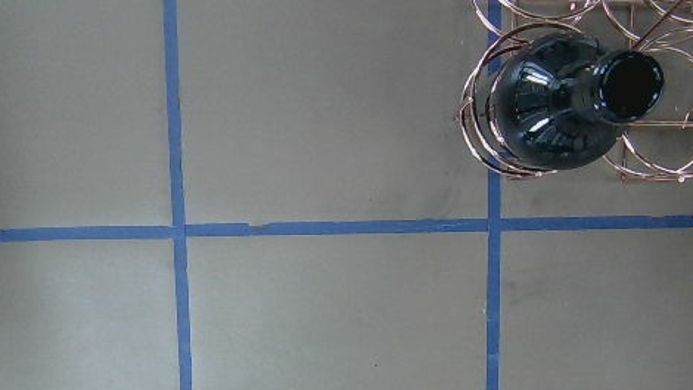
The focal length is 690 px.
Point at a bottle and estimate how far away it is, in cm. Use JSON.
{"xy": [566, 95], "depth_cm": 32.9}
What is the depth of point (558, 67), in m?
0.349
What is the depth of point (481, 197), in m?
0.528
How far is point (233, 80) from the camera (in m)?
0.521
